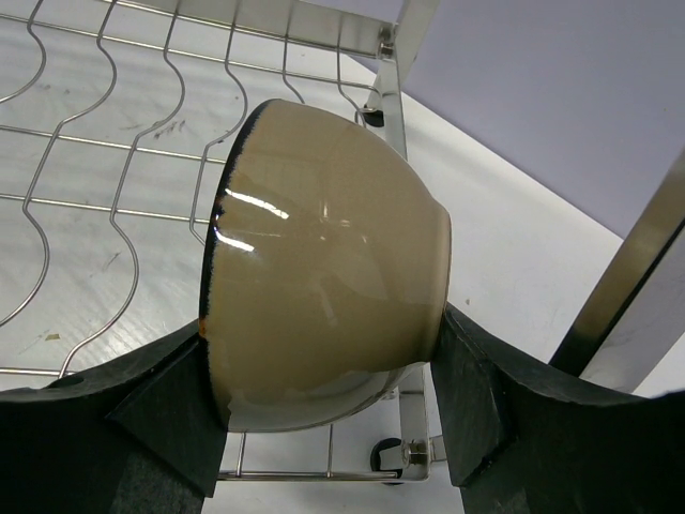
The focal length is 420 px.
Input: Compute the depth of the black-and-tan bowl at 321,257 in camera coordinates.
a: 3.9 inches
b: 6.2 inches
Output: a: 3.9 inches
Input: Compute the depth of the surface at 199,444 in camera coordinates.
a: 2.3 inches
b: 1.3 inches
c: 4.0 inches
d: 0.7 inches
Output: c: 4.0 inches
Input: Compute the depth of the surface at 187,431 in camera coordinates.
a: 3.8 inches
b: 14.0 inches
c: 7.2 inches
d: 1.9 inches
Output: a: 3.8 inches
